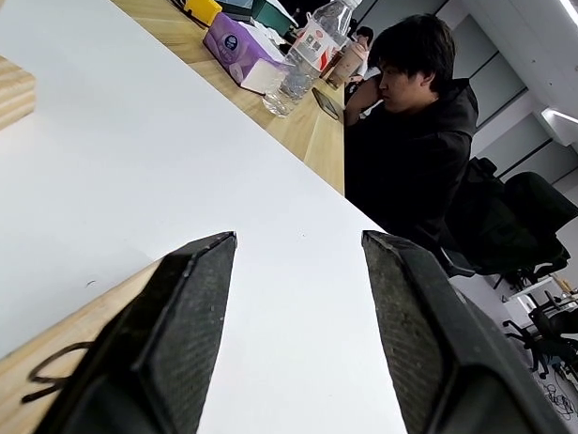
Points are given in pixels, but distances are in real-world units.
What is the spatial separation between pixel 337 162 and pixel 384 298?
0.646 m

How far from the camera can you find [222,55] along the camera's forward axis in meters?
0.519

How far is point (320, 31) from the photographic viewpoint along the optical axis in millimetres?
463

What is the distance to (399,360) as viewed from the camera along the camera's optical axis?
0.068 meters

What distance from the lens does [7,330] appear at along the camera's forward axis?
109mm

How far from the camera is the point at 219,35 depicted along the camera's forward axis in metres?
0.517

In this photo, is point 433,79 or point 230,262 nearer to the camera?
point 230,262

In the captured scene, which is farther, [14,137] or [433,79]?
[433,79]

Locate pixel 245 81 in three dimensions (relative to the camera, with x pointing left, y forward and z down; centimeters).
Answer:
(7.5, 50.5, -23.2)

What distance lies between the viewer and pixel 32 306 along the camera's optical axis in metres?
0.119

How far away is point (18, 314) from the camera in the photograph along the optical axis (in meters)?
0.115

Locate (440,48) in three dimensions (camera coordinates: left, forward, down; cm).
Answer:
(-43.5, 83.3, -48.3)

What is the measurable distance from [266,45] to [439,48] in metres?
0.588

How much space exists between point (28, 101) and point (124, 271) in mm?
128

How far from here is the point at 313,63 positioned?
0.481 m

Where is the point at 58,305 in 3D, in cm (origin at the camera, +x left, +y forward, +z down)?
(10.1, 12.6, 3.9)

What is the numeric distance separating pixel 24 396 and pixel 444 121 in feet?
3.253

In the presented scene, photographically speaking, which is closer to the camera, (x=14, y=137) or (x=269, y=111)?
(x=14, y=137)

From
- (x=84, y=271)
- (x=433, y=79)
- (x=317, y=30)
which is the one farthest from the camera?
(x=433, y=79)

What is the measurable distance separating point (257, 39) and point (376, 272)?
545 mm

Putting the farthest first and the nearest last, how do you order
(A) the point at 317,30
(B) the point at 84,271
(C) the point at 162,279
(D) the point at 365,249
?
(A) the point at 317,30
(B) the point at 84,271
(D) the point at 365,249
(C) the point at 162,279

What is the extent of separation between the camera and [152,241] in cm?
18.1

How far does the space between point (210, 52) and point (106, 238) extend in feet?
1.598
